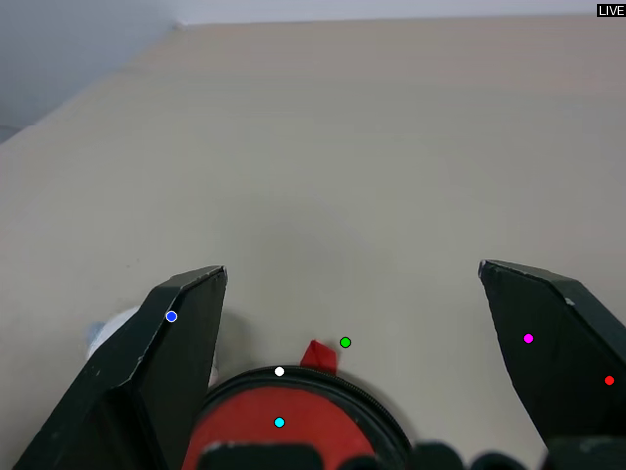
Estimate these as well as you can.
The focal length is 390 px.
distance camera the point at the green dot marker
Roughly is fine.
283 millimeters
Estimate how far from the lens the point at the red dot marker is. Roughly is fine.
62 millimeters
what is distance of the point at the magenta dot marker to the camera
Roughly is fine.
81 millimeters
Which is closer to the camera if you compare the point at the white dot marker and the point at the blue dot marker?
the point at the blue dot marker
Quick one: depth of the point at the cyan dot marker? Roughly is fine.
243 millimeters
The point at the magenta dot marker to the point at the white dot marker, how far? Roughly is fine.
204 millimeters
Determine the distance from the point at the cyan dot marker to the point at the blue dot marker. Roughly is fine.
202 millimeters
